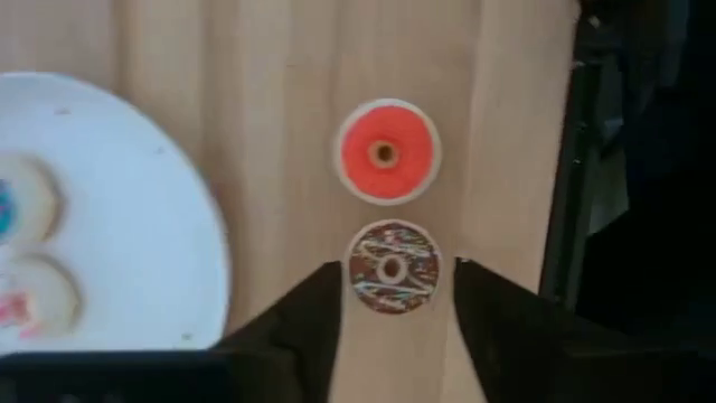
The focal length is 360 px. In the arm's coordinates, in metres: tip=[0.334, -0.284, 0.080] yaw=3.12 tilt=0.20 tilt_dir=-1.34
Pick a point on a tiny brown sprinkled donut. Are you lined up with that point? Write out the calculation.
Tiny brown sprinkled donut: pixel (392, 269)
Spot straight below the gripper: (389, 219)
Error right in the image ≈ 0.002 m
Error up in the image ≈ -0.025 m
Image right, in the arm's axes = (cos(yaw), sin(yaw)) = (cos(3.12), sin(3.12)) = (-1.000, 0.022)
Image up, in the arm's axes = (-sin(yaw), cos(yaw)) = (-0.022, -1.000)
Move = error right × image right + error up × image up = 0.002 × (-1.000, 0.022) + (-0.025) × (-0.022, -1.000) = (-0.001, 0.025) m
Target = tip + move = (0.334, -0.284) + (-0.001, 0.025) = (0.333, -0.259) m
Length of the move = √((-0.001)² + 0.025²) = 0.025 m
Lined up (within 0.02 m)? 0.025 ≥ 0.02, so no
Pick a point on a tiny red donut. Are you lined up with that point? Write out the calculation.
Tiny red donut: pixel (388, 153)
Spot straight below the gripper: (389, 219)
Error right in the image ≈ -0.001 m
Error up in the image ≈ 0.033 m
Image right, in the arm's axes = (cos(yaw), sin(yaw)) = (cos(3.12), sin(3.12)) = (-1.000, 0.022)
Image up, in the arm's axes = (-sin(yaw), cos(yaw)) = (-0.022, -1.000)
Move = error right × image right + error up × image up = -0.001 × (-1.000, 0.022) + 0.033 × (-0.022, -1.000) = (0.000, -0.033) m
Target = tip + move = (0.334, -0.284) + (0.000, -0.033) = (0.334, -0.317) m
Length of the move = √(0.000² + (-0.033)²) = 0.033 m
Lined up (within 0.02 m)? 0.033 ≥ 0.02, so no
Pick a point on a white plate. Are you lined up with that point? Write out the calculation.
White plate: pixel (135, 202)
Spot straight below the gripper: (389, 219)
Error right in the image ≈ -0.129 m
Error up in the image ≈ 0.009 m
Image right, in the arm's axes = (cos(yaw), sin(yaw)) = (cos(3.12), sin(3.12)) = (-1.000, 0.022)
Image up, in the arm's axes = (-sin(yaw), cos(yaw)) = (-0.022, -1.000)
Move = error right × image right + error up × image up = -0.129 × (-1.000, 0.022) + 0.009 × (-0.022, -1.000) = (0.129, -0.012) m
Target = tip + move = (0.334, -0.284) + (0.129, -0.012) = (0.463, -0.296) m
Length of the move = √(0.129² + (-0.012)²) = 0.130 m
Lined up (within 0.02 m)? 0.130 ≥ 0.02, so no
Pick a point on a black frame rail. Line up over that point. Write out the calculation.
Black frame rail: pixel (565, 190)
Spot straight below the gripper: (389, 219)
Error right in the image ≈ 0.091 m
Error up in the image ≈ 0.014 m
Image right, in the arm's axes = (cos(yaw), sin(yaw)) = (cos(3.12), sin(3.12)) = (-1.000, 0.022)
Image up, in the arm's axes = (-sin(yaw), cos(yaw)) = (-0.022, -1.000)
Move = error right × image right + error up × image up = 0.091 × (-1.000, 0.022) + 0.014 × (-0.022, -1.000) = (-0.091, -0.012) m
Target = tip + move = (0.334, -0.284) + (-0.091, -0.012) = (0.243, -0.296) m
Length of the move = √((-0.091)² + (-0.012)²) = 0.092 m
Lined up to begin with (within 0.02 m)? 0.092 ≥ 0.02, so no
